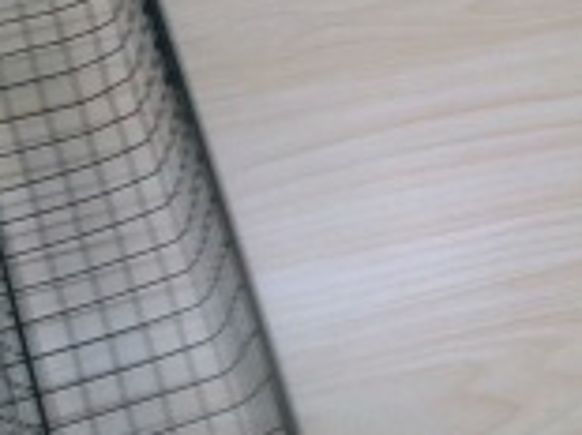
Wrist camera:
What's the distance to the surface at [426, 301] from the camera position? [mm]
346mm.
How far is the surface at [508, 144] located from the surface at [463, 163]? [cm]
2.4cm.
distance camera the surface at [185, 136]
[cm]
23.5cm.
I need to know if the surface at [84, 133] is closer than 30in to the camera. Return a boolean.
True
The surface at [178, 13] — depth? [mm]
371mm.
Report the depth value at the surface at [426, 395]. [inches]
13.1in.
